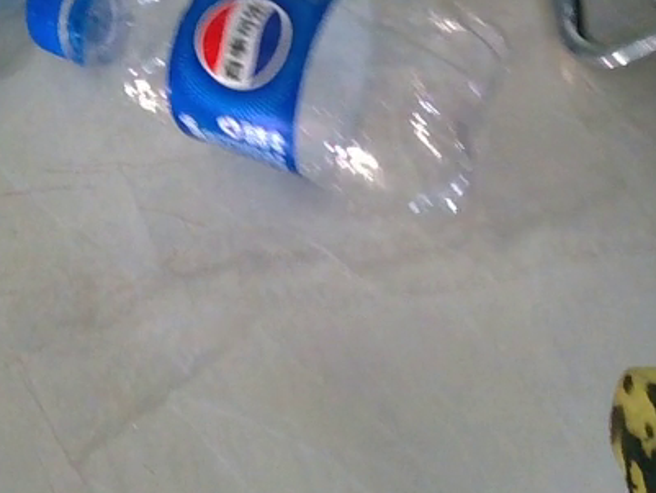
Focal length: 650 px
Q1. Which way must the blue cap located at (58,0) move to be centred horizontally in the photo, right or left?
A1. Right

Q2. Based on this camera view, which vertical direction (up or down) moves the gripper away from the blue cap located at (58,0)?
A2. Down

